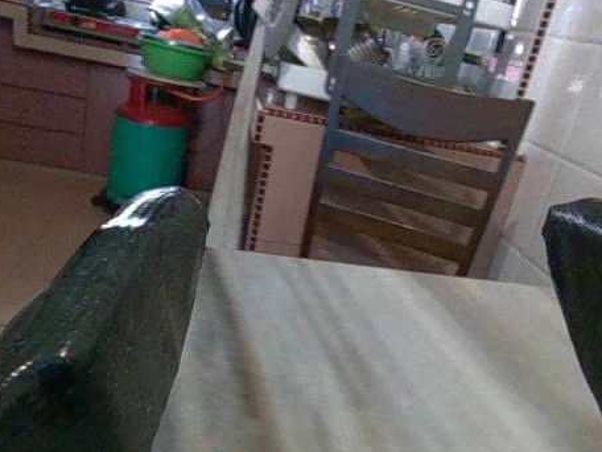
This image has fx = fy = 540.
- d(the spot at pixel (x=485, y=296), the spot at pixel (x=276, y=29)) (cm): 81
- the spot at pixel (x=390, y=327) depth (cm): 33
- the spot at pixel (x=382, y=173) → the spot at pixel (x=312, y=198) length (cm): 16
